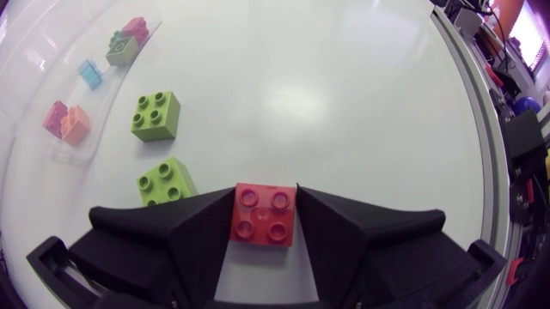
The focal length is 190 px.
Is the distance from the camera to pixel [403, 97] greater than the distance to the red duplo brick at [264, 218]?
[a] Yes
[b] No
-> a
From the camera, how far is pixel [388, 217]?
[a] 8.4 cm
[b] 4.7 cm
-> b
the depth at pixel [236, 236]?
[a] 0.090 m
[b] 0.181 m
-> a
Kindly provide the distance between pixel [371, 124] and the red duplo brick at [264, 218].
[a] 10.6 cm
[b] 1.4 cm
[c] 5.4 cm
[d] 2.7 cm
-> a
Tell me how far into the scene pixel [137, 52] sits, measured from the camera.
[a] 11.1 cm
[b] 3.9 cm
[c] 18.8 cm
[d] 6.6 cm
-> c
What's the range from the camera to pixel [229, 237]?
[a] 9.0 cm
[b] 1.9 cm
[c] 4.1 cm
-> a
